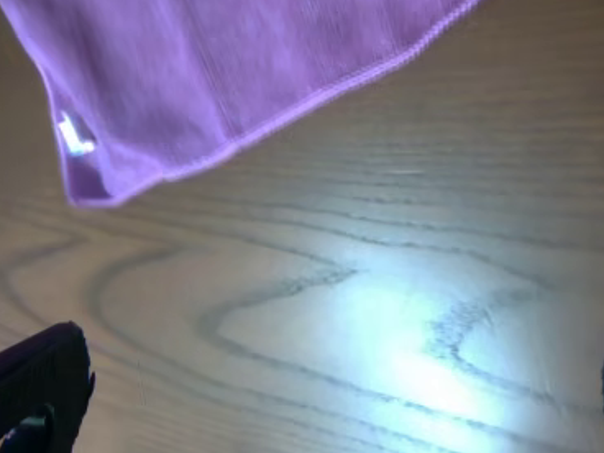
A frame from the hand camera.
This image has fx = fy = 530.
1. The purple cloth @ (212, 0): does the gripper go up or down in its camera picture to point straight at it?
The answer is up.
2. How far forward is the purple cloth @ (212, 0), measured from the fingertips along where the gripper points?
Looks like 206 mm.
3. I'm aiming for the purple cloth @ (212, 0): left or right from here?
Left, no doubt.
